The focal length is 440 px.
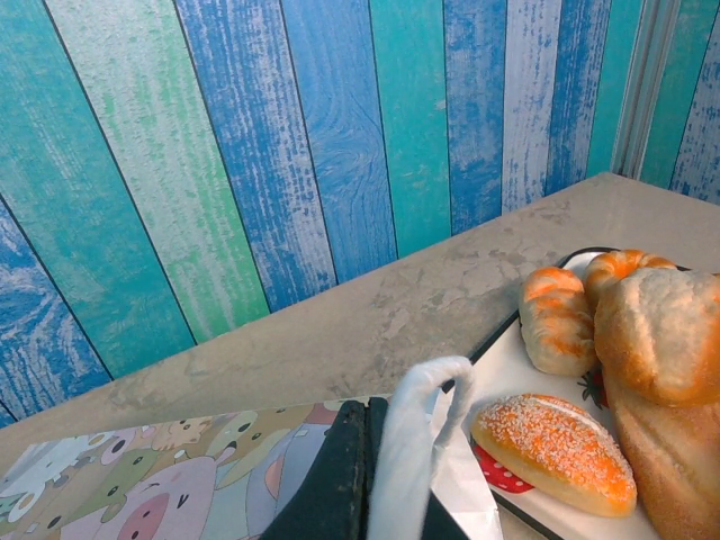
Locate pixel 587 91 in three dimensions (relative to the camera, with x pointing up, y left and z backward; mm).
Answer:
(270, -341, -657)

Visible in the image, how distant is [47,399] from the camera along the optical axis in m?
0.462

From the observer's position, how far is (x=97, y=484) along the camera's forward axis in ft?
0.682

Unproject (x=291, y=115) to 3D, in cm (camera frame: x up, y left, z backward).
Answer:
(16.5, 7.4, -46.4)

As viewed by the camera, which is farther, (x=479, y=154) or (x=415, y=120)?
(x=479, y=154)

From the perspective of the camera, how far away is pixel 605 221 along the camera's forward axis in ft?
1.998

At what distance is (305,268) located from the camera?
55.0 centimetres

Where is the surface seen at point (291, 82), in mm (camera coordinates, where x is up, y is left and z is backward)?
(194, 72, -451)

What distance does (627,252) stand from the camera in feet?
1.494

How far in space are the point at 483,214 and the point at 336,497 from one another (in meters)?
0.638

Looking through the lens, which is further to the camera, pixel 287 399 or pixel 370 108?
pixel 370 108

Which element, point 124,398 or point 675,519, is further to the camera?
point 124,398

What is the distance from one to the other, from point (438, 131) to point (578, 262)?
0.236 meters

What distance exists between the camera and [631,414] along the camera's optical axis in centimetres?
31.0

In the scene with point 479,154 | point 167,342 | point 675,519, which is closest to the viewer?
point 675,519

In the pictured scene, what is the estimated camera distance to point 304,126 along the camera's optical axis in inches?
18.73

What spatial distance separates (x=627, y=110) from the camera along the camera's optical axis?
27.86 inches

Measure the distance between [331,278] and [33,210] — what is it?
322 mm

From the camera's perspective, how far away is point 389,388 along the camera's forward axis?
413 mm

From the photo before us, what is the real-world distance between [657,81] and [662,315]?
55.2 cm

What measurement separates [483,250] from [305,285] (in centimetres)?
23.9

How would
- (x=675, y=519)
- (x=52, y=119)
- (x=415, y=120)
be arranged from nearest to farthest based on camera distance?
(x=675, y=519), (x=52, y=119), (x=415, y=120)

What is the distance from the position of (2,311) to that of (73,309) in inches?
2.21
